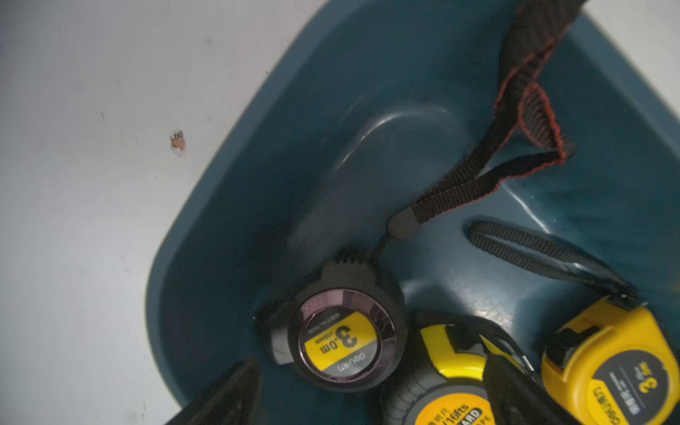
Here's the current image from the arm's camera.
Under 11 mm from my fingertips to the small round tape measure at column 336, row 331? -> nope
